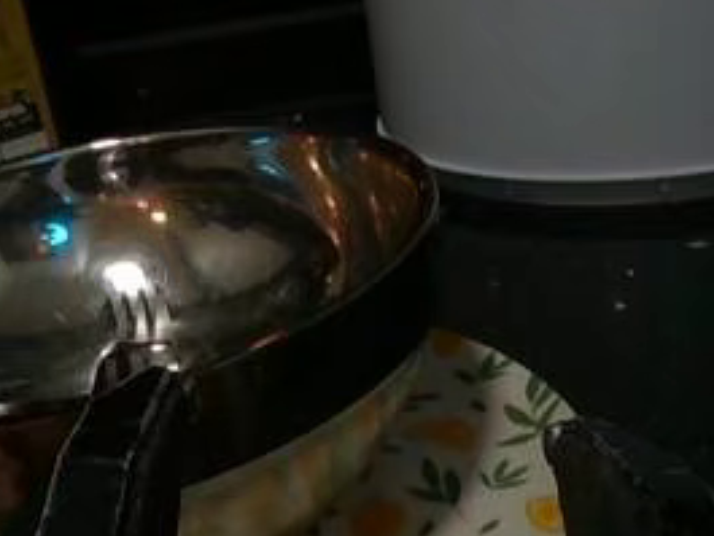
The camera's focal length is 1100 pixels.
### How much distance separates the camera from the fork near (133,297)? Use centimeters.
26.8cm

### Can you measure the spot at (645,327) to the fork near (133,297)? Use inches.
6.0in

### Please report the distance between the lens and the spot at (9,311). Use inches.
10.3in

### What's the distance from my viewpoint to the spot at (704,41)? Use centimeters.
38.7cm

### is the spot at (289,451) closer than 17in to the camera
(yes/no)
Yes

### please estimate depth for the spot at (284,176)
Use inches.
11.4in

